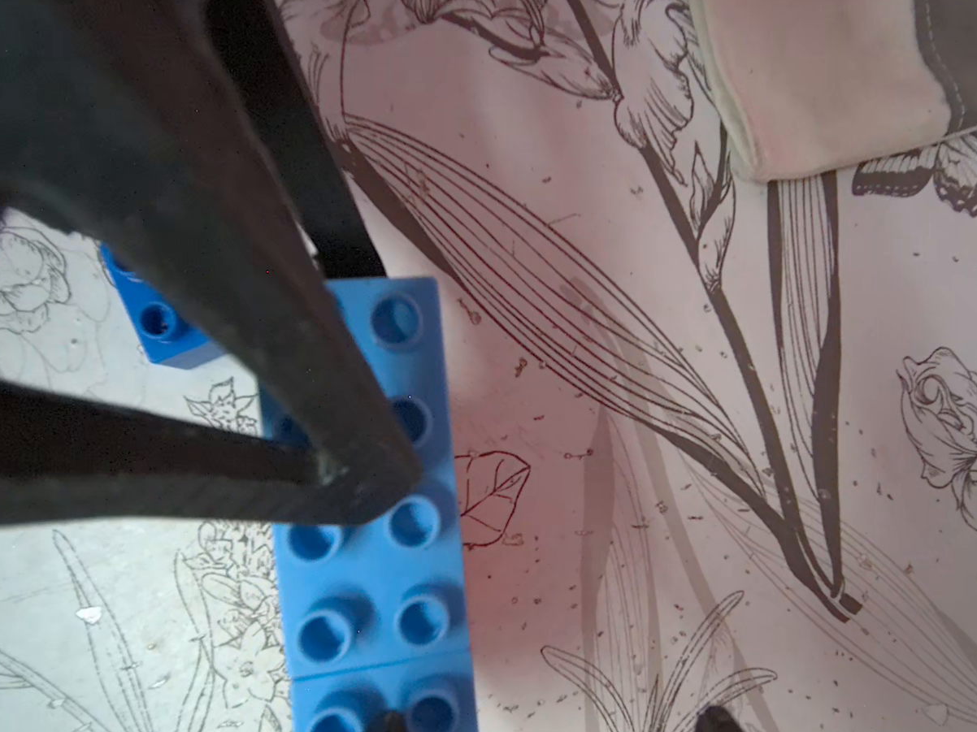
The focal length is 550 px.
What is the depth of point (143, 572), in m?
0.159
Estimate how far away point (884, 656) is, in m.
0.202
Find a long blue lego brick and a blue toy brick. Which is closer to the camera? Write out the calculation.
Long blue lego brick: at (372, 597), depth ≈ 9.4 cm
Blue toy brick: at (177, 347), depth ≈ 14.3 cm
Comparison: 9.4 < 14.3
Closer to the camera: long blue lego brick
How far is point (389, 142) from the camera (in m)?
0.170
